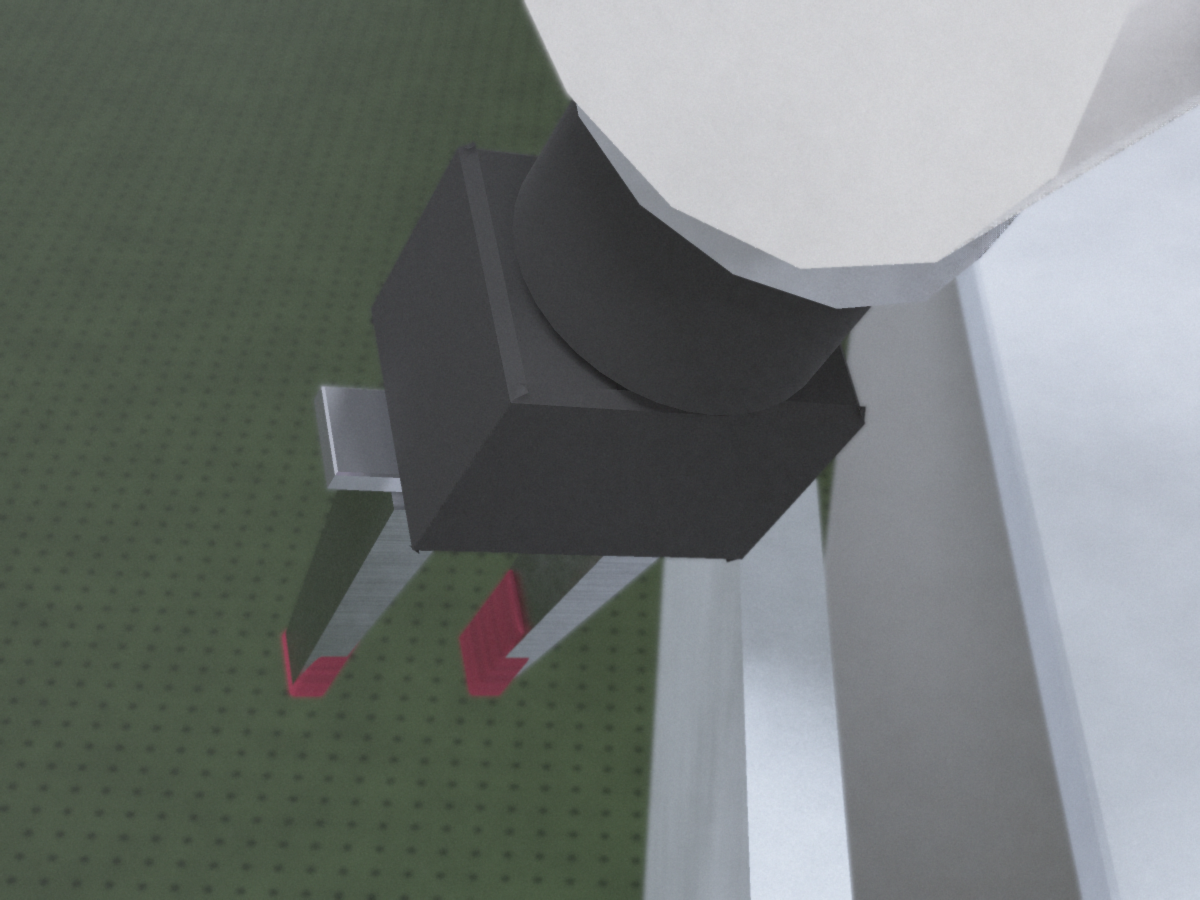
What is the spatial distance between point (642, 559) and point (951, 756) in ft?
3.148

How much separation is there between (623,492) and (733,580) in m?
0.146

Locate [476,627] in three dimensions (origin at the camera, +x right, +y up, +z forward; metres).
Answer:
(-0.029, -0.042, 0.497)

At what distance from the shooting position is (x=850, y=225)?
27.2cm

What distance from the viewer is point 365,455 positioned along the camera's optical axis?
400 mm

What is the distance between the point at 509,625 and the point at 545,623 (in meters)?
0.013

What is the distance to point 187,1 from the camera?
2976 millimetres

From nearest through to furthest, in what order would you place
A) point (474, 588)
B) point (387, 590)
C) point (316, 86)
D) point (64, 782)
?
point (387, 590) → point (64, 782) → point (474, 588) → point (316, 86)

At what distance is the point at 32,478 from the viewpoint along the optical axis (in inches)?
80.68

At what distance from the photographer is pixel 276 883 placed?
5.355 feet

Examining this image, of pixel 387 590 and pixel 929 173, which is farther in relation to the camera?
pixel 387 590

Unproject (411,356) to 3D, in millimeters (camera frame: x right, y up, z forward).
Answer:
(-35, 17, 395)

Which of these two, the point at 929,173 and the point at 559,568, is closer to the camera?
the point at 929,173

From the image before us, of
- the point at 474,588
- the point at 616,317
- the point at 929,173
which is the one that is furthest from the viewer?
the point at 474,588

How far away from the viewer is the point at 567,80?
298 millimetres

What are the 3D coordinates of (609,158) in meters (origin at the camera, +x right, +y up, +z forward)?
(0.001, 0.044, 0.322)

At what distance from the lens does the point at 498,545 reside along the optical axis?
0.395 metres

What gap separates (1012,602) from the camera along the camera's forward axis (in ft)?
4.230

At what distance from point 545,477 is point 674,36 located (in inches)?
4.53

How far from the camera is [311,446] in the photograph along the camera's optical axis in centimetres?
210.6

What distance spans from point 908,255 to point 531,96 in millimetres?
2536
